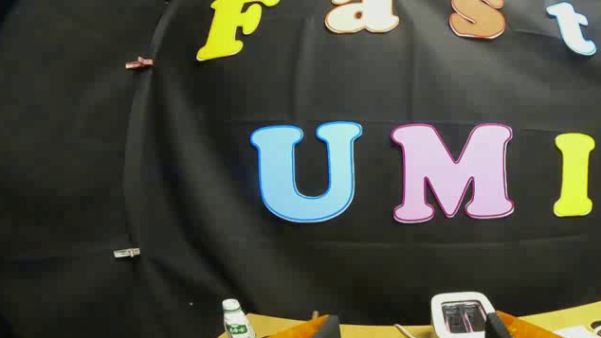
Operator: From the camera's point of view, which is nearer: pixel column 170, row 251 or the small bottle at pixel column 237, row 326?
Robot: small bottle at pixel column 237, row 326
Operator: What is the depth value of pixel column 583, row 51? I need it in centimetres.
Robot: 62.8
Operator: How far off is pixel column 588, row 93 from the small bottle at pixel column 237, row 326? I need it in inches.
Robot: 48.9
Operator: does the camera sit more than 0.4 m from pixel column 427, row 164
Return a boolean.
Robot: True
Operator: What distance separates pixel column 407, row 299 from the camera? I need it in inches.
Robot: 32.4
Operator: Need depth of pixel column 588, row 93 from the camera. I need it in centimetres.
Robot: 62.6
